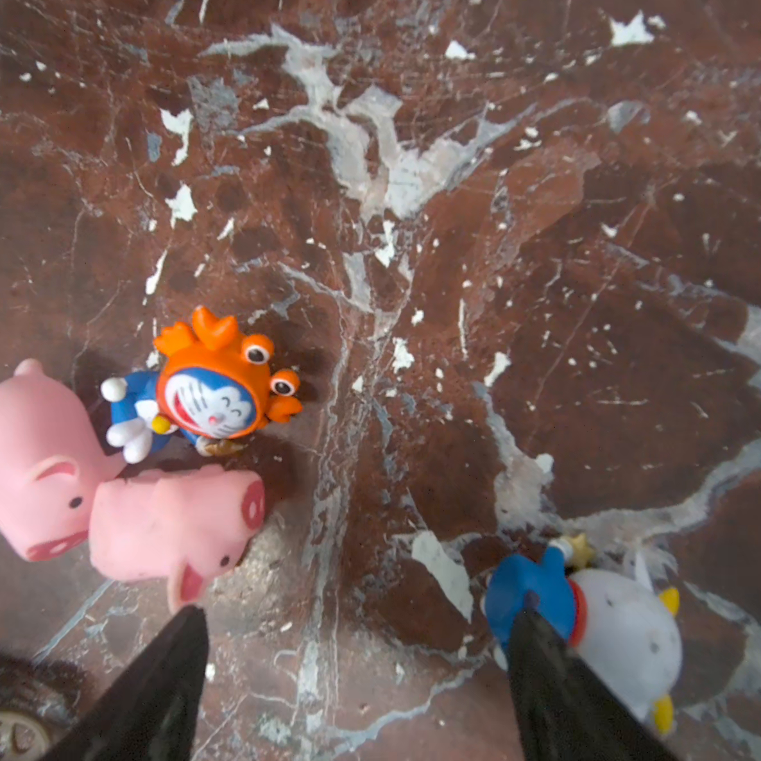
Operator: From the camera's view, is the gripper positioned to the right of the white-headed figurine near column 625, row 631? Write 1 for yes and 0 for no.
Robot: 0
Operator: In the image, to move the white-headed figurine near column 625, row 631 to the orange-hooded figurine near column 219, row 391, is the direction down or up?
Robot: Up.
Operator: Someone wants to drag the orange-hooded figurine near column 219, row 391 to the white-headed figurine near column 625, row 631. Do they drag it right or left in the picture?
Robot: Right.
